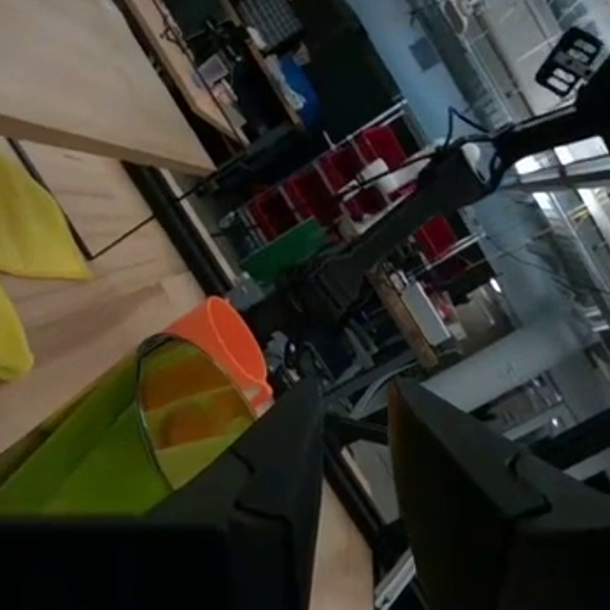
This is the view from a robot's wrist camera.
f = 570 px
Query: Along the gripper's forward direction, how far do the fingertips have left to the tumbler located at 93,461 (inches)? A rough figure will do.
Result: 2 inches
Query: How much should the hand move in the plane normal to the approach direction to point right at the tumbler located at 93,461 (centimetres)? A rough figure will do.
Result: left: 7 centimetres and down: 5 centimetres
